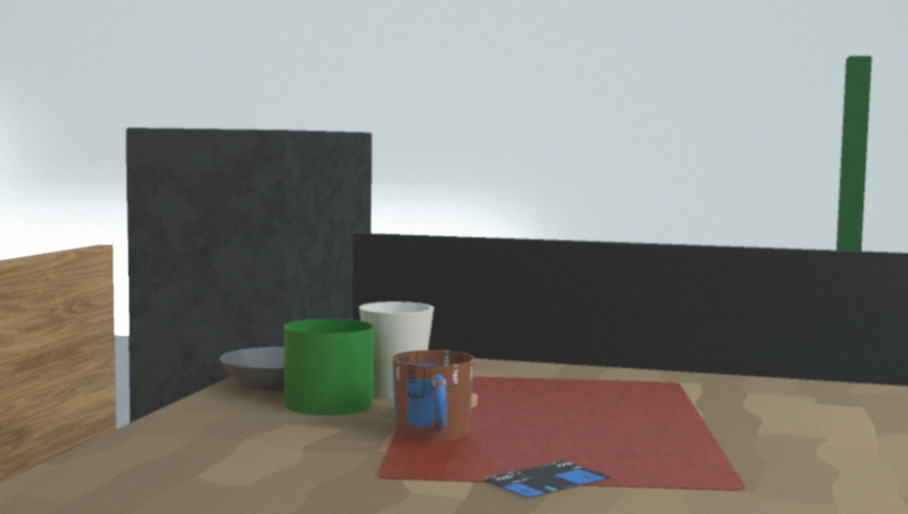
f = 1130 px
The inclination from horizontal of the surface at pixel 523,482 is 0 deg.
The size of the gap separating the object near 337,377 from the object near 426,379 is 2.4 inches.
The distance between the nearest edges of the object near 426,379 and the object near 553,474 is 3.4 inches.
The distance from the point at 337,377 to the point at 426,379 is 5.0 inches.
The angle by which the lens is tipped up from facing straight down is 84 deg.
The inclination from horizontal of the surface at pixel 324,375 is 90 deg.
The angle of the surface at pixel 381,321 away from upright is 7 deg.
